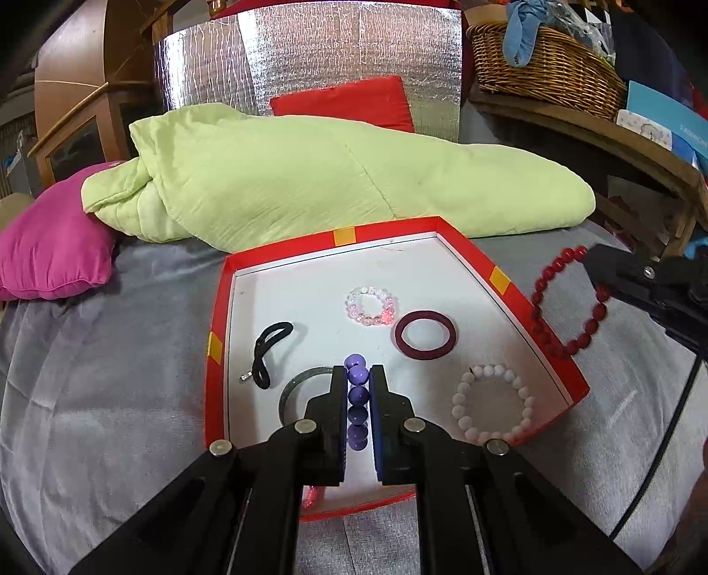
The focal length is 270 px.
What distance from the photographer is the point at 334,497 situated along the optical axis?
0.447 feet

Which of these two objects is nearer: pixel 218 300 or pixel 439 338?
pixel 439 338

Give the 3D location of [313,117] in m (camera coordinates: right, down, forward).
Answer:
(-0.055, -0.257, 0.310)

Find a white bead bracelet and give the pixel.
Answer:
[494,405]

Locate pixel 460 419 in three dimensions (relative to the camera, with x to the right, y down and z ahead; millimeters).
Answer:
(72, 78, 161)

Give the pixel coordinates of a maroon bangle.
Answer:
(425,334)

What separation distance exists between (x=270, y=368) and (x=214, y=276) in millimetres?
178

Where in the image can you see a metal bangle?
(294,385)

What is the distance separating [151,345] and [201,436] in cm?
13.6

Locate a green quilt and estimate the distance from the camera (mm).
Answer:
[310, 177], 286 mm

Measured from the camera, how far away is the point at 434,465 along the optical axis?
61mm

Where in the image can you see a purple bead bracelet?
(357, 396)

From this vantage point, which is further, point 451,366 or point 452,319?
point 452,319

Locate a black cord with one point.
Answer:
[264, 346]

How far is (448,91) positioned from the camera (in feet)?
2.15

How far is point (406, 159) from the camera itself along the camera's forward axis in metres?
0.30

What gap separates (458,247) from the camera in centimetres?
29.3

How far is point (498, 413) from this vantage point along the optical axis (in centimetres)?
16.1

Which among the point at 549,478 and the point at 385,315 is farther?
the point at 385,315

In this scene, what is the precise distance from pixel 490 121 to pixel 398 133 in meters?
0.78

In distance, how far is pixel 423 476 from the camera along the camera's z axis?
0.194 ft

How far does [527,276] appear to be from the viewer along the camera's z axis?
279mm

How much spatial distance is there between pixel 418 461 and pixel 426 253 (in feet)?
0.87
